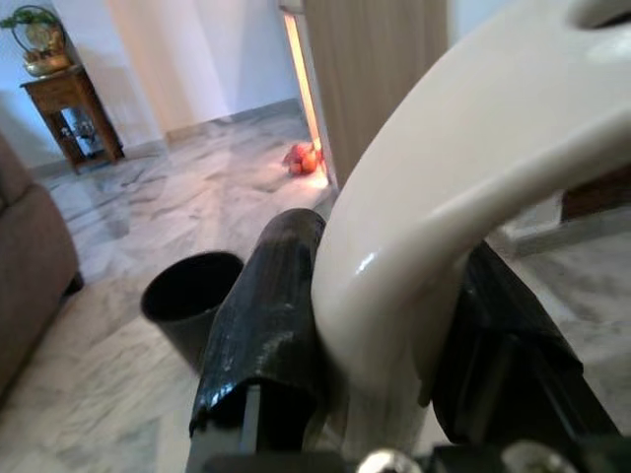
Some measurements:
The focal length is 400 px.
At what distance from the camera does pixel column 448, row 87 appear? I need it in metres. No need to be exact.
0.07 m or so.

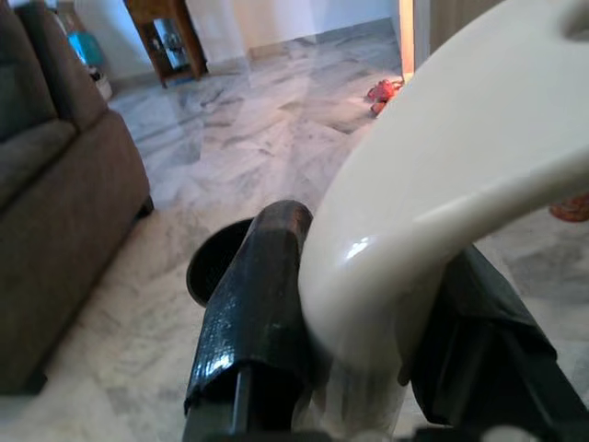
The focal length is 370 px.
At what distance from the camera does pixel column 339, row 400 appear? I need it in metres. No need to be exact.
0.07 m or so.

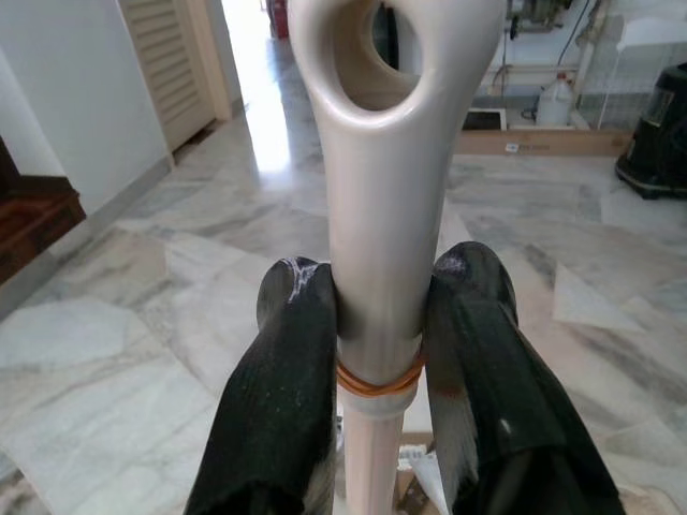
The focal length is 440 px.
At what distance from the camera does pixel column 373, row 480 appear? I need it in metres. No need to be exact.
0.15 m or so.

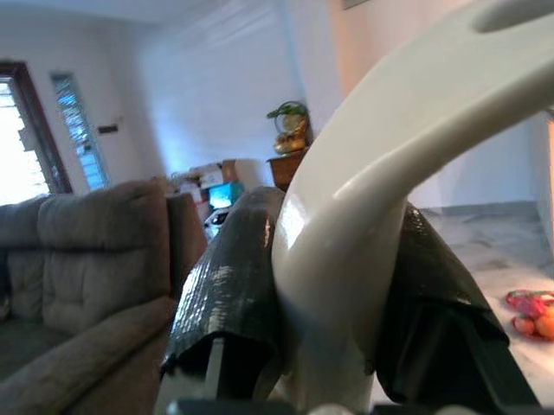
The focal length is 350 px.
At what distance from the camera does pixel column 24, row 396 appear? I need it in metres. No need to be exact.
0.83 m or so.

